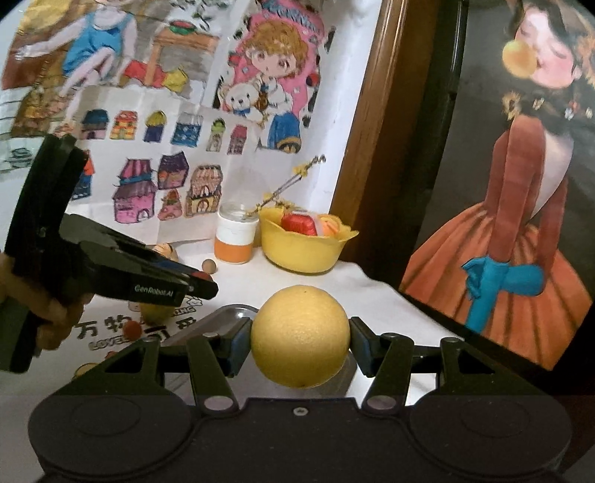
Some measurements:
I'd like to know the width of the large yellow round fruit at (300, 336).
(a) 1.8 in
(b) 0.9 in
a
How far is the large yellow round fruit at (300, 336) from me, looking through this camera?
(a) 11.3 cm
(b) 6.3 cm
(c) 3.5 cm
a
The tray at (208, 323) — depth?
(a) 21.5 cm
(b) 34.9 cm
b
